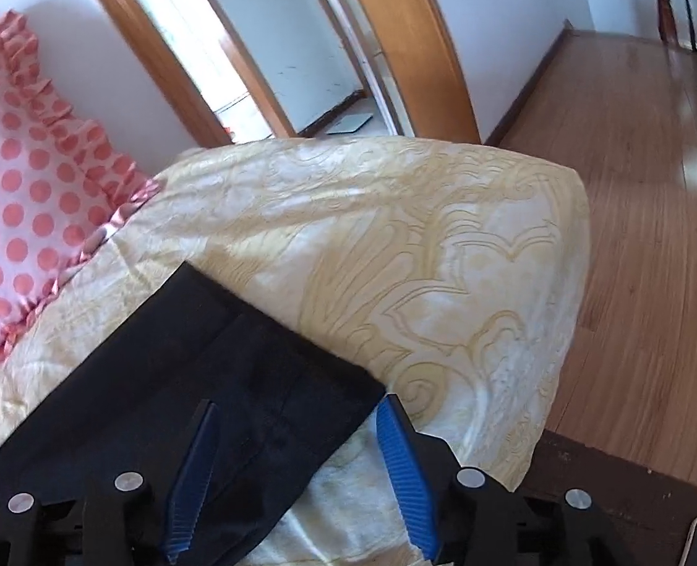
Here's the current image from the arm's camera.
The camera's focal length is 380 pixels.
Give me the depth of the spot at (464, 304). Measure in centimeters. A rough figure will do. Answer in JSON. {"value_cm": 14}
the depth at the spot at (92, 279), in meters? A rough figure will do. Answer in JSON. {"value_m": 0.30}
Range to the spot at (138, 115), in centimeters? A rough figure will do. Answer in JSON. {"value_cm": 52}
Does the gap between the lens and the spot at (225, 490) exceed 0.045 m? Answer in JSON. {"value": true}
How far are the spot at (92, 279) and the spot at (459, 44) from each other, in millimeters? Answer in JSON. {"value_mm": 1390}
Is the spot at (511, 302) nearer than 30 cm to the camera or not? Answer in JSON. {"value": true}
